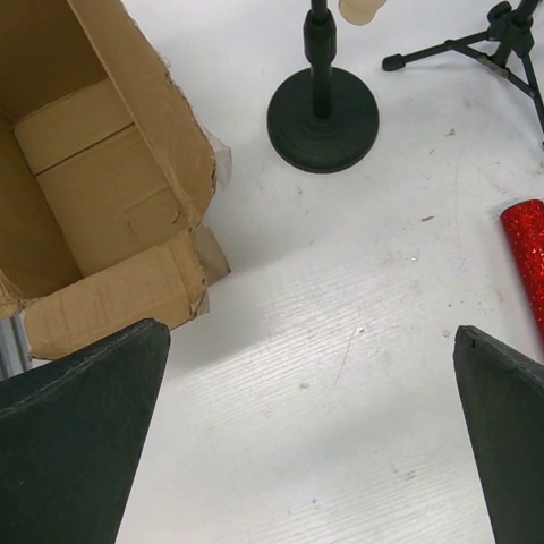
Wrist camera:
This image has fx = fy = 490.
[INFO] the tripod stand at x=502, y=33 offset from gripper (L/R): 0.160 metres to the right
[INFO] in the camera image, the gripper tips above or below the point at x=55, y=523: above
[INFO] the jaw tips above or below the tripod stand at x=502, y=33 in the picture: below
